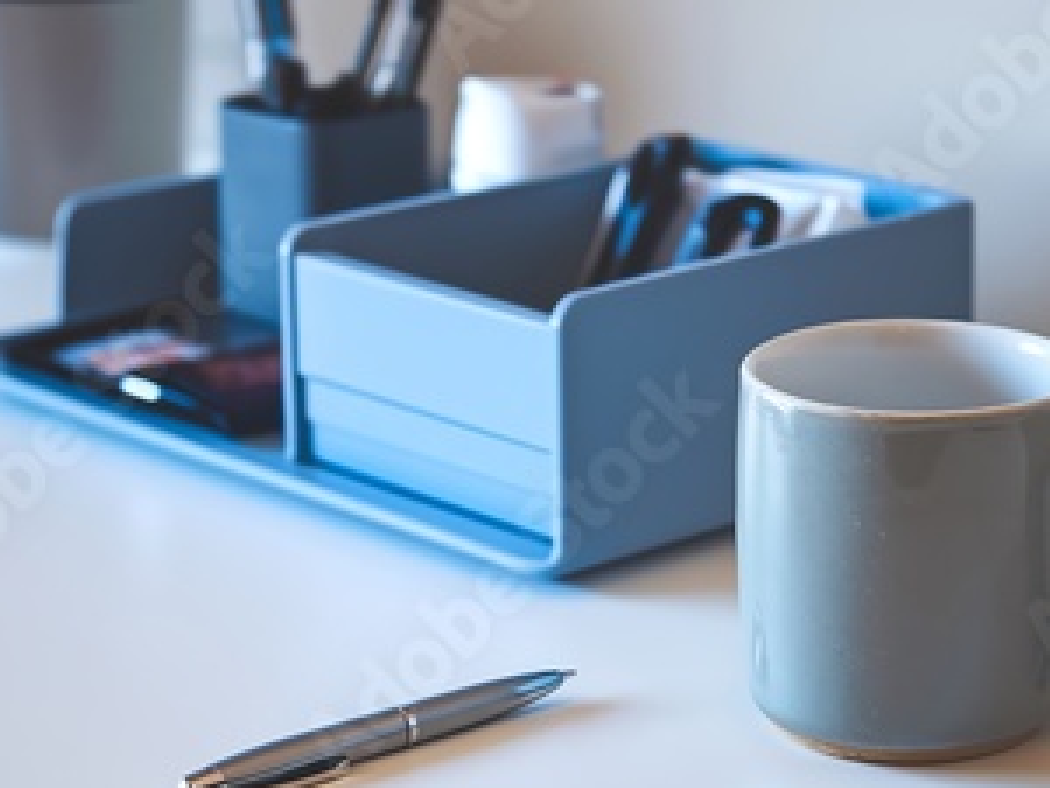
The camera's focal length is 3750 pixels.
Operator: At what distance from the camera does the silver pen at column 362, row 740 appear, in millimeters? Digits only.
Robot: 881
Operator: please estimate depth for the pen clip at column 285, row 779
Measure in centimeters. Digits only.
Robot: 87.0
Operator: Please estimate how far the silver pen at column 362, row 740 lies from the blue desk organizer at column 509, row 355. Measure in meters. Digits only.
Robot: 0.134
